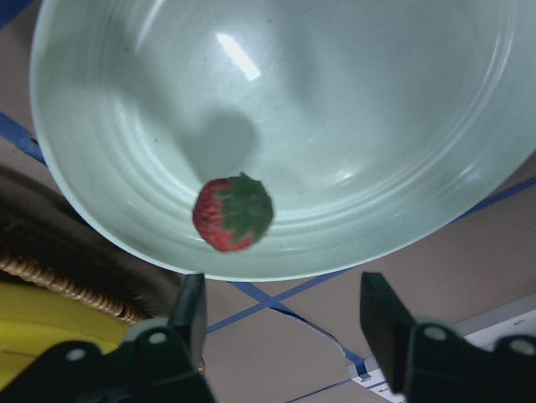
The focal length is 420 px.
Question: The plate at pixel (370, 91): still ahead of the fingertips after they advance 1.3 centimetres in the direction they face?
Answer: yes

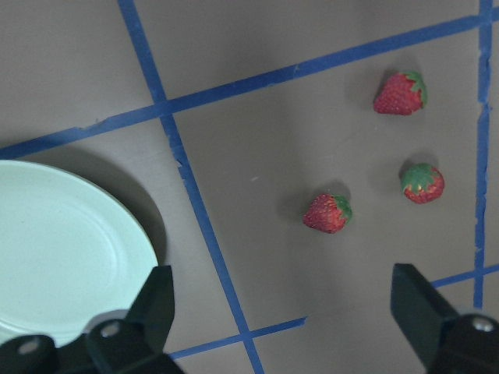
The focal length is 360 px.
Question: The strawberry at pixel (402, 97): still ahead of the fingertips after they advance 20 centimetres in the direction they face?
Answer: no

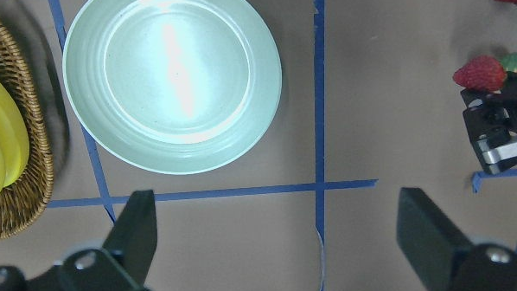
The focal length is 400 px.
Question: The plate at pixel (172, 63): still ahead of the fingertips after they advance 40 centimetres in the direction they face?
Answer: no

